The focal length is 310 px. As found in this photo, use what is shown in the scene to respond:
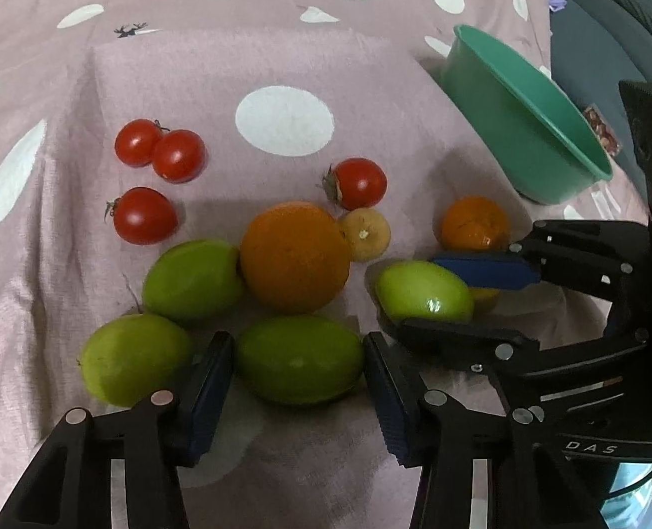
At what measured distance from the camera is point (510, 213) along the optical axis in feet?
0.573

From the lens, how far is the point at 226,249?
0.376ft

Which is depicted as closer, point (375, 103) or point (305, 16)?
point (375, 103)

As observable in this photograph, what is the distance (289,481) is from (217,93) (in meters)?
0.226

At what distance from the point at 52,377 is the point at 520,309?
23.6 centimetres

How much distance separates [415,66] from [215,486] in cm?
30.7

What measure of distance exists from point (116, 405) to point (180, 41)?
9.53 inches

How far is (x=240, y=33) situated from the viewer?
18.8 cm

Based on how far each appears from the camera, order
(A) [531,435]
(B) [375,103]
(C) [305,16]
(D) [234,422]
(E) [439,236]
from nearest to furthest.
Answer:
1. (A) [531,435]
2. (D) [234,422]
3. (E) [439,236]
4. (B) [375,103]
5. (C) [305,16]

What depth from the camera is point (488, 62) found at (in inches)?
6.40

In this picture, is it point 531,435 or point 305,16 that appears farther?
point 305,16

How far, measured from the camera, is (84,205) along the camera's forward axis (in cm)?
12.0

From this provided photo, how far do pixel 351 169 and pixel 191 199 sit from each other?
0.281 feet

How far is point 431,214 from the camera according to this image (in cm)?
18.3

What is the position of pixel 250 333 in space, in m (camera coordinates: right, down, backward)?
(-0.027, 0.025, -0.108)

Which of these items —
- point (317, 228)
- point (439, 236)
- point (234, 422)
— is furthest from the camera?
point (439, 236)

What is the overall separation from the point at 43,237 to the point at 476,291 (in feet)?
0.707

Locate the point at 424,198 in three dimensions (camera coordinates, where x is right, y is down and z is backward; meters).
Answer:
(0.063, -0.041, -0.186)

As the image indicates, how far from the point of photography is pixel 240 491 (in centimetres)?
7.9

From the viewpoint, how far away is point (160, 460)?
1.97 inches

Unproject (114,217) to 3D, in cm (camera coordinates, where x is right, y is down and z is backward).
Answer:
(-9.5, -2.1, -11.4)

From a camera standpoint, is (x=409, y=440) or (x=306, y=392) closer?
(x=409, y=440)

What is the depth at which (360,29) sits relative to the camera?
0.293 meters
